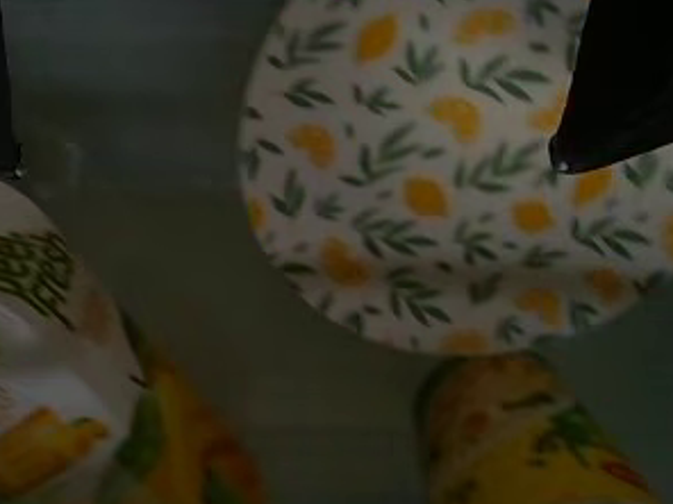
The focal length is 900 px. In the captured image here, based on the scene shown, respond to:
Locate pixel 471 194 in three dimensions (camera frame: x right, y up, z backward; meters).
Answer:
(0.033, 0.014, -0.232)

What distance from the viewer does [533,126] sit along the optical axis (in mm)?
225

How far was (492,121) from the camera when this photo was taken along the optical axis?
22.3 cm

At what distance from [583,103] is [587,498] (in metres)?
0.125

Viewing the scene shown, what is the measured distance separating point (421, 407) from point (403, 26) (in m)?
0.109

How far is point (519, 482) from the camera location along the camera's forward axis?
213 mm

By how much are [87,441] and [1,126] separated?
113mm

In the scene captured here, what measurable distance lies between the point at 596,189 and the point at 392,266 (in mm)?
54

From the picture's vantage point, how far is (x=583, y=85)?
10.9 cm

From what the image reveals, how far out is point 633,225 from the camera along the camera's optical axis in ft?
0.801

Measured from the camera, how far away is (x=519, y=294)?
0.250 meters

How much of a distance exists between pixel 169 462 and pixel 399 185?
88 millimetres

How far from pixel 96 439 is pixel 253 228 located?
2.57 inches

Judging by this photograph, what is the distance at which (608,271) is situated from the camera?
25.0 centimetres

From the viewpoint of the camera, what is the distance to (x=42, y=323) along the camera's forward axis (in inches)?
7.30

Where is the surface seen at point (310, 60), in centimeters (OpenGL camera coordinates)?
(-0.6, 4.3, -20.6)

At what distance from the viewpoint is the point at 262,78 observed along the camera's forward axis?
20.4 cm

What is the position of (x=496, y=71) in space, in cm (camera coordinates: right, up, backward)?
(3.7, 4.2, -21.7)
